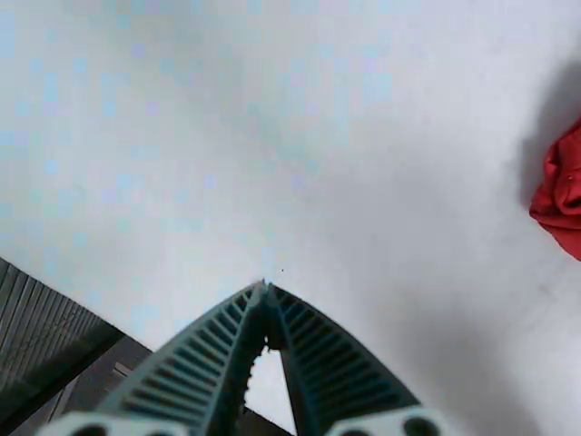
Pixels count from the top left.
How much more remote from the camera is point (477, 391) than point (465, 107)? No need to be exact. -> My estimate is 30 mm.
Determine whether point (203, 405) is positioned at a distance of less than 50 mm from the camera. -> No
For point (395, 89) and point (64, 325), whose distance to the camera is larger? -> Point (64, 325), it's more distant.
